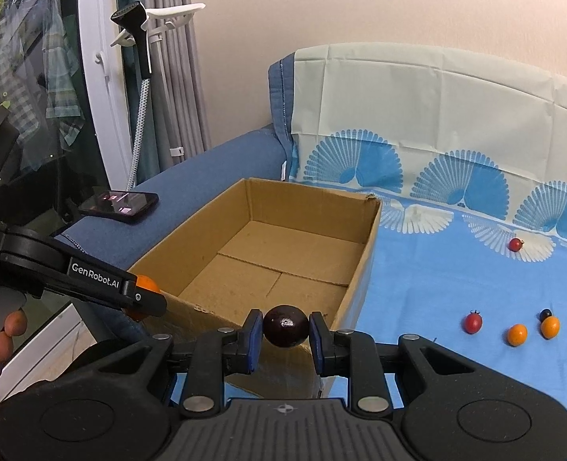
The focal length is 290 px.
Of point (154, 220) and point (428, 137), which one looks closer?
point (154, 220)

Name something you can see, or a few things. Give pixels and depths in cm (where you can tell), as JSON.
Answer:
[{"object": "mandarin", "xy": [146, 285]}, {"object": "dark purple plum", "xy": [285, 325], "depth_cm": 13.4}, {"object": "garment steamer", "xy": [141, 58], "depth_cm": 71.8}]

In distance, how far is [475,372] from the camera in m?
0.059

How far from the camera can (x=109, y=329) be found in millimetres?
375

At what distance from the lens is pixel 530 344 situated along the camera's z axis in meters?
0.332

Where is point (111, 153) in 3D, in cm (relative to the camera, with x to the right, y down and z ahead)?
(-71.5, -33.1, 106.0)

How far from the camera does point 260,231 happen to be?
61.7 cm

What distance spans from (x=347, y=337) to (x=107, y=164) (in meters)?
1.273

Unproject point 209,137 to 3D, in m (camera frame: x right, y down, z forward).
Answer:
(-0.320, -0.404, 1.213)

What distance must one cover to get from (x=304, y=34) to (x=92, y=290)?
97.4 cm

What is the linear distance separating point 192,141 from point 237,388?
3.278 feet

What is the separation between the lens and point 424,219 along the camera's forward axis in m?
0.661

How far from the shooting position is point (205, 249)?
0.522 m

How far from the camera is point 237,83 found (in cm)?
103.0

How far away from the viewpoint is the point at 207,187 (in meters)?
0.571

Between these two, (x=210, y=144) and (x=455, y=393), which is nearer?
(x=455, y=393)

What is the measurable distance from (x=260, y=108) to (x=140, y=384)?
1105 mm

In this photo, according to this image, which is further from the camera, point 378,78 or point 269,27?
point 269,27
